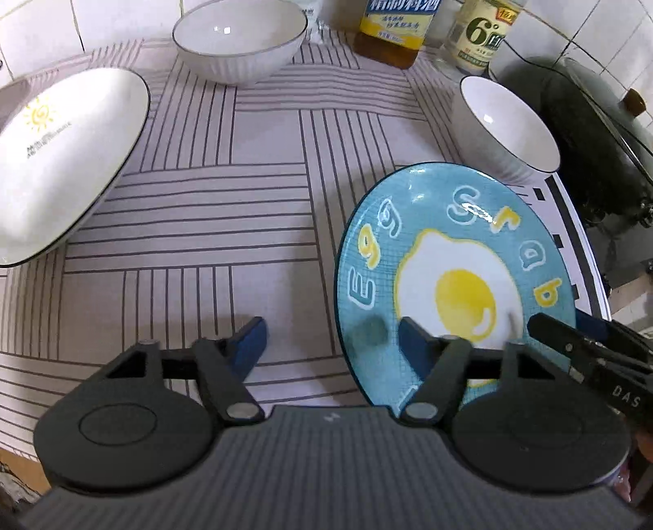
The spot at (449, 43) — depth?

290 mm

Please report the distance between the lens and the spot at (165, 215).

192 mm

How far is the spot at (337, 294) from me, looking through this camera?

166 mm

Depth-wise, the spot at (395, 93) or the spot at (220, 168): which comes first?

The spot at (220, 168)

In this image, is the spot at (271, 227) over 100 mm away from the camera?

Yes

Let me know the depth of the spot at (74, 298).

153 mm

